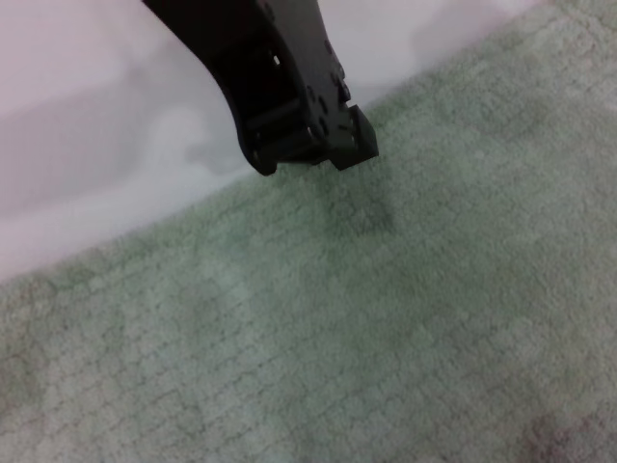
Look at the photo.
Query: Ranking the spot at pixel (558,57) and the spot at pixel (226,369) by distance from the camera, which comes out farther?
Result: The spot at pixel (558,57).
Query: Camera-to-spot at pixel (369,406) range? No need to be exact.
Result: ~22 cm.
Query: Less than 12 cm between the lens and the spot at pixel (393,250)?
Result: No.
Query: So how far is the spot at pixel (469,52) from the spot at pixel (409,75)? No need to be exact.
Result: ~3 cm.
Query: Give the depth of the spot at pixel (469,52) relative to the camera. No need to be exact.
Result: ~30 cm.
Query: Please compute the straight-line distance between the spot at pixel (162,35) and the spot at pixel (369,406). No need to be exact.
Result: ~22 cm.
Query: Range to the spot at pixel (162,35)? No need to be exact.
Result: ~31 cm.
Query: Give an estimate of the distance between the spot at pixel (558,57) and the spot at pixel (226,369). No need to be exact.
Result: ~22 cm.
